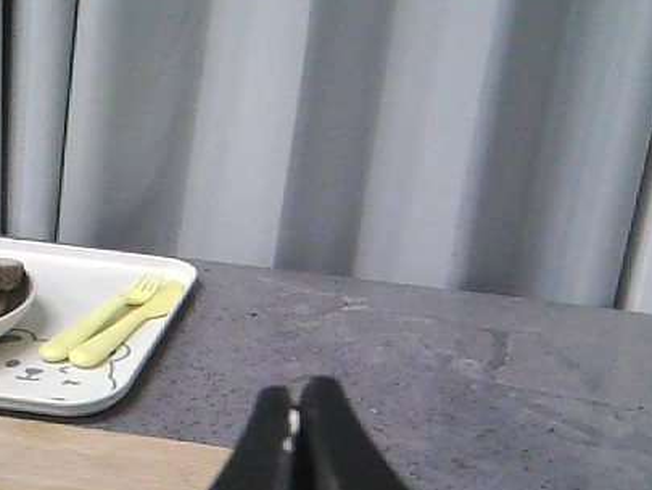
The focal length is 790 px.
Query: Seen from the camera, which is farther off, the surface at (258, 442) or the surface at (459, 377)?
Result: That would be the surface at (459, 377).
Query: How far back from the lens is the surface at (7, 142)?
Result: I'd estimate 76.8 centimetres.
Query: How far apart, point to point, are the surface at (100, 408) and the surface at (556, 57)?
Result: About 51.1 centimetres, straight-line.
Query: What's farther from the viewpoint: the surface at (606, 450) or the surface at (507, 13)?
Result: The farther one is the surface at (507, 13).
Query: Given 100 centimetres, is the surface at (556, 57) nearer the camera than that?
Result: yes
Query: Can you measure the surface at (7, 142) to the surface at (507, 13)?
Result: About 48.9 centimetres apart.
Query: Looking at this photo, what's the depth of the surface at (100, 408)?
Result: Looks like 48.6 centimetres.
